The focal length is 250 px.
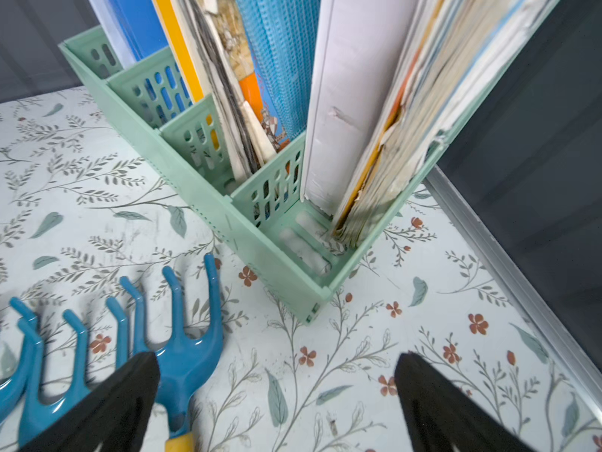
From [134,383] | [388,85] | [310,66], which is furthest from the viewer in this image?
[310,66]

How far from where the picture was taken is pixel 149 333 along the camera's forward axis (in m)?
0.20

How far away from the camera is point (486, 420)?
0.07m

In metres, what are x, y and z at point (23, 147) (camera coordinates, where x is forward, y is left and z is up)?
(0.280, 0.339, 0.089)

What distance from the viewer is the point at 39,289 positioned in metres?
0.21

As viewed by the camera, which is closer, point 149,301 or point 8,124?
point 149,301

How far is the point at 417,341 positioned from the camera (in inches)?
8.79

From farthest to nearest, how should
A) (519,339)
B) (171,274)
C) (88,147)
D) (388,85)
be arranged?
(88,147), (519,339), (171,274), (388,85)

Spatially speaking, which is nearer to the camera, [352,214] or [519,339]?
[352,214]

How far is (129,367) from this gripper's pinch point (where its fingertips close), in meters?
0.05

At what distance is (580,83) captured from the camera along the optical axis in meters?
0.23

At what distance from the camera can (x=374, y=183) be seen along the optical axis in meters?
0.17

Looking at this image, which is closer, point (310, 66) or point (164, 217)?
point (310, 66)

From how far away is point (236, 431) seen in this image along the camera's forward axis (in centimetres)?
18.4

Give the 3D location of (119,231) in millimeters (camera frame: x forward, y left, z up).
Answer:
(243, 185, -5)

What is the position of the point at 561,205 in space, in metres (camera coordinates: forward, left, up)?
(0.261, -0.245, 0.018)

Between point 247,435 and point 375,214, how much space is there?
0.580ft

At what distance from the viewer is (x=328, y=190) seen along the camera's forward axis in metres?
0.23

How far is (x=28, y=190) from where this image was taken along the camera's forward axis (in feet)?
0.84

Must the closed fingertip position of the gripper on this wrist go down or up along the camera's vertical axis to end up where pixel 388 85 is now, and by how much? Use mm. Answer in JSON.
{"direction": "up", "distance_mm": 117}

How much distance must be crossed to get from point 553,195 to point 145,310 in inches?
15.50

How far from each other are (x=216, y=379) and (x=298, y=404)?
0.07 m

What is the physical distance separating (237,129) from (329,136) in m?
0.07

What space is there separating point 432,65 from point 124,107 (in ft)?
0.71

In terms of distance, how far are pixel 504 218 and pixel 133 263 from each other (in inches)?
15.79

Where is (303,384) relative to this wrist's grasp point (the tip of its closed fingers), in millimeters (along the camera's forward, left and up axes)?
(106, -9, -66)

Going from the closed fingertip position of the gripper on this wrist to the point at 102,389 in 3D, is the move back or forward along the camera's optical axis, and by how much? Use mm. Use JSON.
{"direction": "back", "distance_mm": 26}
